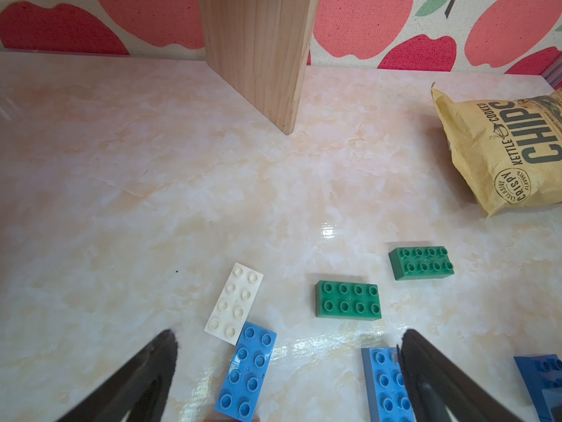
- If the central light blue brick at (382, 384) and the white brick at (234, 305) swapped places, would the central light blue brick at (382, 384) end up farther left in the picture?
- yes
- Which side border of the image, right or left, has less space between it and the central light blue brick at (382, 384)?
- right
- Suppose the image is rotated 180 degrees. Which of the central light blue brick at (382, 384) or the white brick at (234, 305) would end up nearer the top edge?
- the central light blue brick
